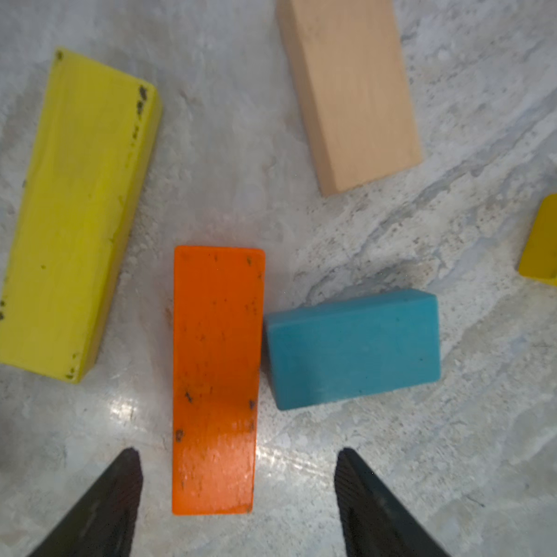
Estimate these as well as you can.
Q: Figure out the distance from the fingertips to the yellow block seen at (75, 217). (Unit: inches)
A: 3.3
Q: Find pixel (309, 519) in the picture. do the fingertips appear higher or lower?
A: higher
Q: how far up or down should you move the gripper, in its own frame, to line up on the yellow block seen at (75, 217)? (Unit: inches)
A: 2.5 up
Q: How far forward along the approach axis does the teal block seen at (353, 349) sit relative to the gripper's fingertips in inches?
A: 0.8
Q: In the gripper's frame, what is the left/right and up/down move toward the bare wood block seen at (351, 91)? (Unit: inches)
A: 1.3 right; 3.7 up
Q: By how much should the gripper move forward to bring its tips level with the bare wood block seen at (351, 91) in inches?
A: 1.7
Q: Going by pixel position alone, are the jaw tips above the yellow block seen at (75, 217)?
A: no
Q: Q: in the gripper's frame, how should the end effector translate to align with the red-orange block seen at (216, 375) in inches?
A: 0.3 left; 0.6 up
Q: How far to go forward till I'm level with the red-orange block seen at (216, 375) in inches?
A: 0.7
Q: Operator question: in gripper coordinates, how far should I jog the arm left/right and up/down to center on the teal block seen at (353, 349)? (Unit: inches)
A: 1.5 right; 0.9 up
